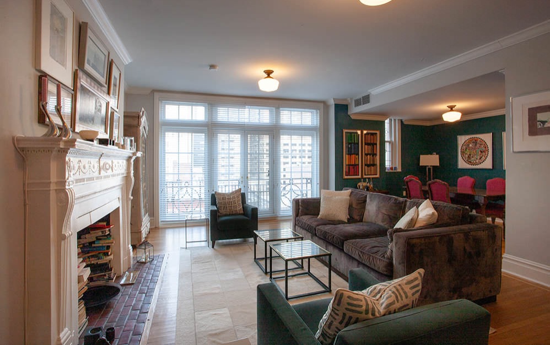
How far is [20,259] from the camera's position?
5.41 feet

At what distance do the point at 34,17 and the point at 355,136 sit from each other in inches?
231

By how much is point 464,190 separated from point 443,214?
3341mm

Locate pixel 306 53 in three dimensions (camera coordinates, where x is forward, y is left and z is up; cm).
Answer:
(380, -41, 158)

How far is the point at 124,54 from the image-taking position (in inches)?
145

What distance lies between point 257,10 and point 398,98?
3.32 meters

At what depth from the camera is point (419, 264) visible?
2316 mm

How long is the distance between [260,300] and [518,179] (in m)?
3.36

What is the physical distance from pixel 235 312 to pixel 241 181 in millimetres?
3842

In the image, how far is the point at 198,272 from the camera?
335 cm

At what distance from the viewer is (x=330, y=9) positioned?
8.91ft

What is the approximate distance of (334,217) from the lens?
4.08 meters

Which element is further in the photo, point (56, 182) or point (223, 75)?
point (223, 75)

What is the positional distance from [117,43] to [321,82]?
3.21m

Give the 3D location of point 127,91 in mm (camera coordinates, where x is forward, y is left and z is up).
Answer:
(5445, 2821, 1550)

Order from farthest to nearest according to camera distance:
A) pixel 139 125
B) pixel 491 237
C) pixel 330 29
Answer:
pixel 139 125 > pixel 330 29 > pixel 491 237

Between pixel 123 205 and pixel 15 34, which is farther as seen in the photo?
pixel 123 205

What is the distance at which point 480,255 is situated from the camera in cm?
248

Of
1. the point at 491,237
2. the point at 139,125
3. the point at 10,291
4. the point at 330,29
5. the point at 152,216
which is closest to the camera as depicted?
the point at 10,291

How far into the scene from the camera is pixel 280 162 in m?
6.42

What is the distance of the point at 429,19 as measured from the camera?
2867mm

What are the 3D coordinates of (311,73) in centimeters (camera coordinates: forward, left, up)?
(458, -59, 159)

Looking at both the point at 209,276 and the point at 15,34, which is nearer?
the point at 15,34
